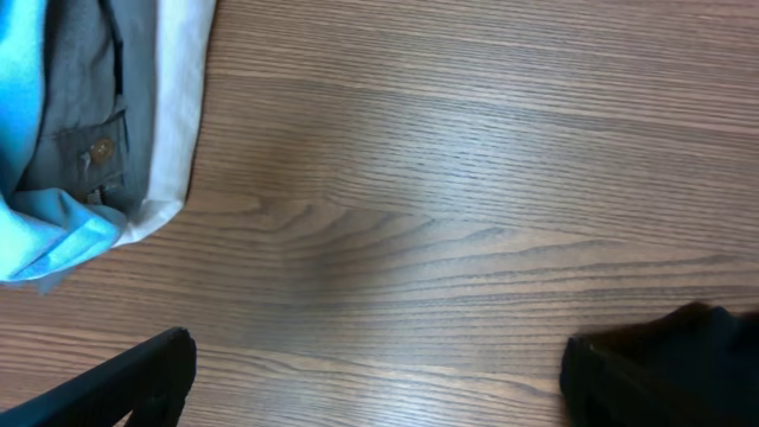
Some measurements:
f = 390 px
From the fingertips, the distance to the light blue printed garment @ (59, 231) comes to 16.1 centimeters.
